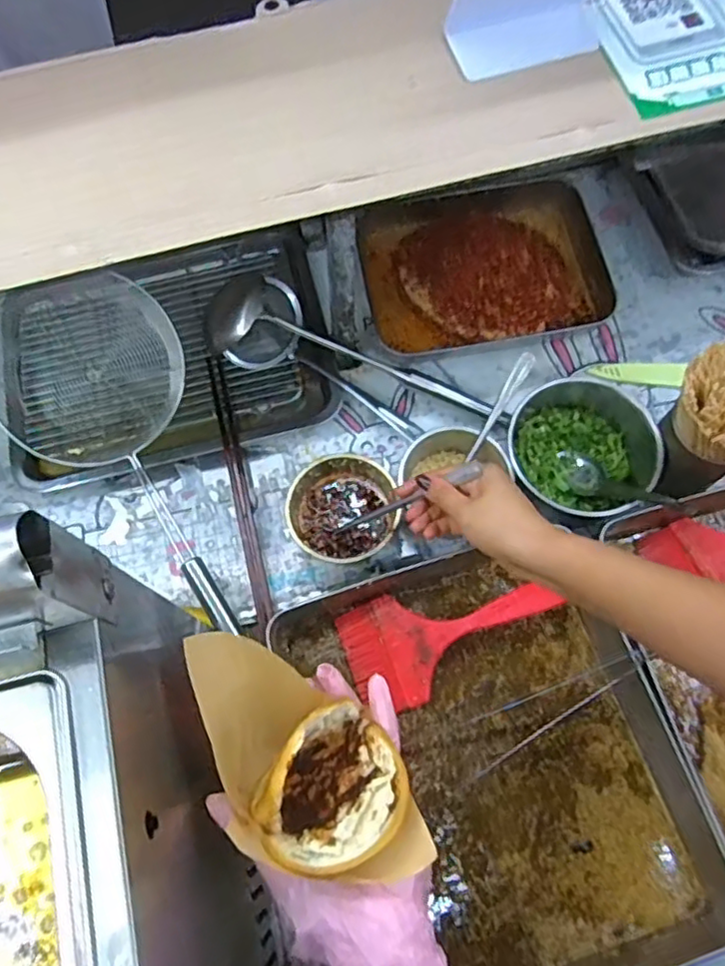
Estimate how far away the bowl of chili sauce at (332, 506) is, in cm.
62.2
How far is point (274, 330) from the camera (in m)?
0.638
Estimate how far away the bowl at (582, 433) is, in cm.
61.4
